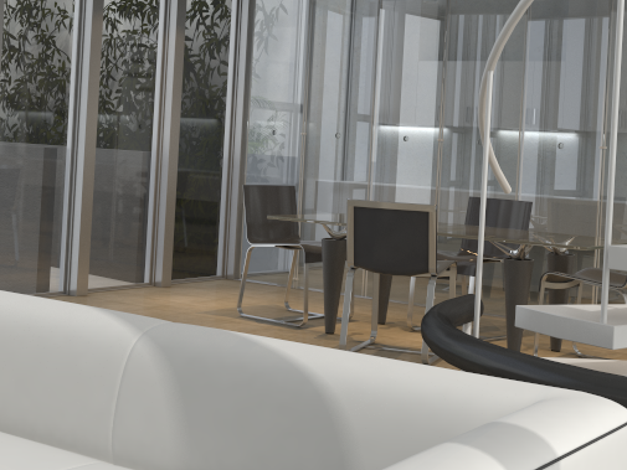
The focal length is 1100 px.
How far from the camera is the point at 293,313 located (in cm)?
809

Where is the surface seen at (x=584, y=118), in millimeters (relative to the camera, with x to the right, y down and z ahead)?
(1968, -846, 7895)

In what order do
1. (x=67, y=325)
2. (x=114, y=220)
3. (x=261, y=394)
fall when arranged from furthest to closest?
(x=114, y=220) → (x=67, y=325) → (x=261, y=394)

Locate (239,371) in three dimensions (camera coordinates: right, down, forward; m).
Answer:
(-0.18, 0.33, 2.70)

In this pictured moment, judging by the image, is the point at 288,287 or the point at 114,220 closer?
the point at 288,287

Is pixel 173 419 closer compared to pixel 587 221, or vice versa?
pixel 173 419

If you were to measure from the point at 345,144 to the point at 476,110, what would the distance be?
124 cm

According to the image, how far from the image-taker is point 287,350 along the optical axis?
2.71 m

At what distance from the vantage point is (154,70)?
29.4 feet

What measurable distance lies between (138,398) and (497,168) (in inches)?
63.1

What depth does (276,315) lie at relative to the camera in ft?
26.0

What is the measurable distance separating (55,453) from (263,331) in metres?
4.33

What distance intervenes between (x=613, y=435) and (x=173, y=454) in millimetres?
1112

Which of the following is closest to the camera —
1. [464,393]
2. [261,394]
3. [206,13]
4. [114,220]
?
[464,393]

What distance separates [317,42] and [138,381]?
6.70 meters

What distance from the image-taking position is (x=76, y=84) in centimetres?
830

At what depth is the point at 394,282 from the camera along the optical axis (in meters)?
8.91

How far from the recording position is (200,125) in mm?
9474

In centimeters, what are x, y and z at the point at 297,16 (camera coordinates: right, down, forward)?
(-14, -188, 936)

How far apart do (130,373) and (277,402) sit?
1.55ft

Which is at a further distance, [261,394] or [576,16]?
[576,16]

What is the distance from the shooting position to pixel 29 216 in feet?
26.5

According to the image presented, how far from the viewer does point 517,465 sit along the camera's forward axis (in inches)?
72.9
